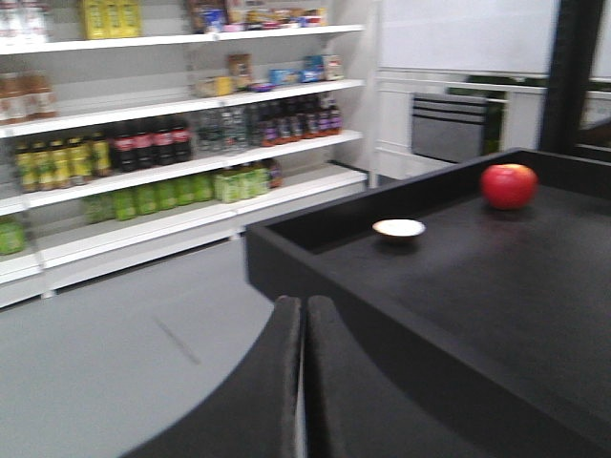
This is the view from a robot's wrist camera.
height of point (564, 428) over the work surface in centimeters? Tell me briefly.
It's 7.8 centimetres up.
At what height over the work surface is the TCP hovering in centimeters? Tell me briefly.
I'd estimate 28.7 centimetres.
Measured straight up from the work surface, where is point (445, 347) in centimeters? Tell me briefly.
It's 7.5 centimetres up.
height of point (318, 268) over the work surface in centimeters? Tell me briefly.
Its height is 6.8 centimetres.
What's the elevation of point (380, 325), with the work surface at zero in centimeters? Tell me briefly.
Its height is 5.6 centimetres.
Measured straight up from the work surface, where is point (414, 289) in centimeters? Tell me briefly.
Its height is 0.0 centimetres.
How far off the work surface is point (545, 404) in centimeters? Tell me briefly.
Its height is 7.8 centimetres.
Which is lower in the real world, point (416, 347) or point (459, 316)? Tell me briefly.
Point (459, 316) is lower.
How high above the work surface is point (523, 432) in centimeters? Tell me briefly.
It's 4.9 centimetres up.
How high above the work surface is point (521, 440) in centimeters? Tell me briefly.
Its height is 4.0 centimetres.
